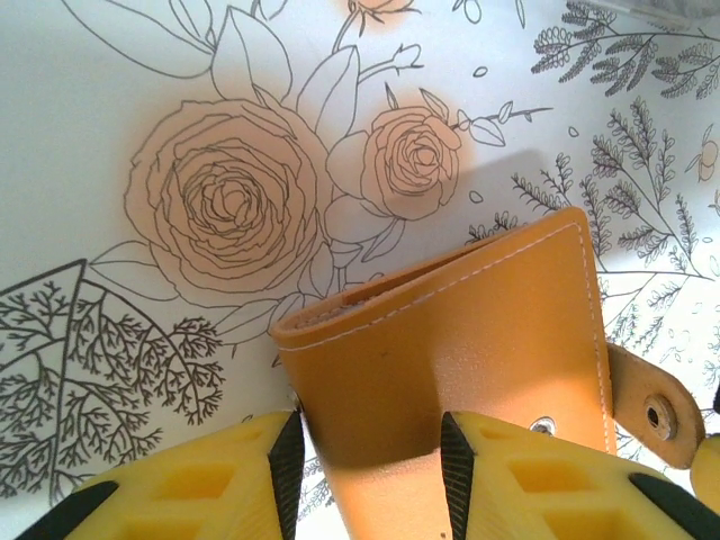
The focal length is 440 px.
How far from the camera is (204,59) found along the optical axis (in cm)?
8.0

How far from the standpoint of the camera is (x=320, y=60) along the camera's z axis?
0.089 metres

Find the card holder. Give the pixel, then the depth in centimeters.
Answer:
(473, 338), 9.4 centimeters

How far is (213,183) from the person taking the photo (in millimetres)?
84

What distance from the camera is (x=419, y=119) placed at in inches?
3.97

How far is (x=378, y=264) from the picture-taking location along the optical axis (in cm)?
10.3

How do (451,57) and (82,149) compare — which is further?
(451,57)

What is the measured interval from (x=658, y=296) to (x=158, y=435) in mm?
163

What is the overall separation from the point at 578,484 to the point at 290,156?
77 millimetres

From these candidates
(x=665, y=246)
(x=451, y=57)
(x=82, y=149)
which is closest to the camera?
(x=82, y=149)

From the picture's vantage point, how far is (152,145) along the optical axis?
7.9cm

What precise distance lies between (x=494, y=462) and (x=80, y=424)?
7.5 centimetres

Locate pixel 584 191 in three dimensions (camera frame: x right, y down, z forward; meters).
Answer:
(0.065, -0.023, 0.129)

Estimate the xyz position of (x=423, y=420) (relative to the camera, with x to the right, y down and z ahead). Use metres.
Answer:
(0.013, 0.032, 0.094)

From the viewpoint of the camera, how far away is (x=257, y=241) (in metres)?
0.090

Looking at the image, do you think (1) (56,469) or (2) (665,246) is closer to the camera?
(1) (56,469)

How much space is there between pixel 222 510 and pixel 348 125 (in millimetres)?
74

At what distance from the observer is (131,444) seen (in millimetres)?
87
